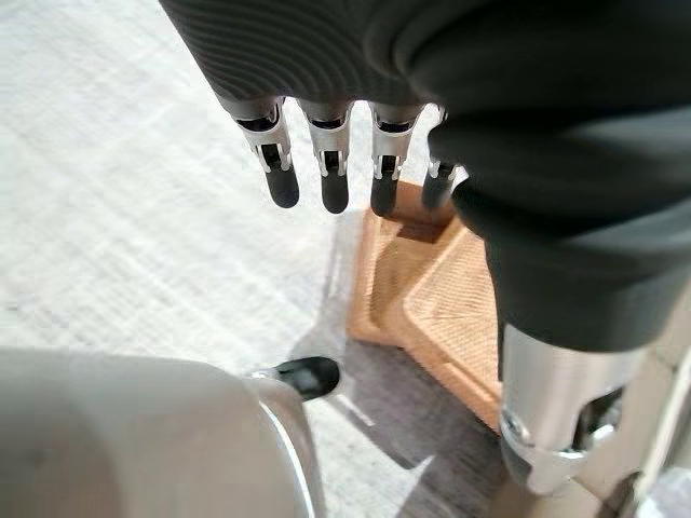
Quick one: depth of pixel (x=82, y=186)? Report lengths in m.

0.59

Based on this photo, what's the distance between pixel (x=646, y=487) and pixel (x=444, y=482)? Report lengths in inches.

11

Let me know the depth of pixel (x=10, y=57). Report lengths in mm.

627

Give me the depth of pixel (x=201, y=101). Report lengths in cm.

68

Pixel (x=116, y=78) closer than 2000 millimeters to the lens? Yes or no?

Yes

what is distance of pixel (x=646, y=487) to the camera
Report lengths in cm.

38

